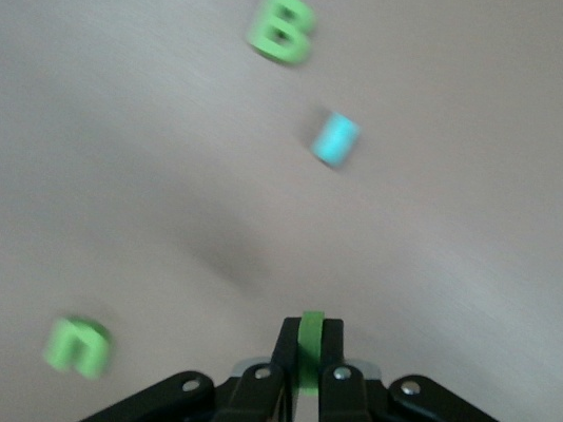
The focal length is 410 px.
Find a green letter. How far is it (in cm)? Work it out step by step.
Position in the image: (285, 21)
Opposite edges: (257, 16), (308, 39)
Span in the image = sqrt((308 - 257)^2 + (39 - 16)^2) = 56 px
Physical span: about 2.7 cm
Depth = focal length * physical span / span in the image = 410 * 2.7 / 56 = 19.8 cm
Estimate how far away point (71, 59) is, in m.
0.19
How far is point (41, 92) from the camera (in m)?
0.19
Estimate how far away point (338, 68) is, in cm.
20.9
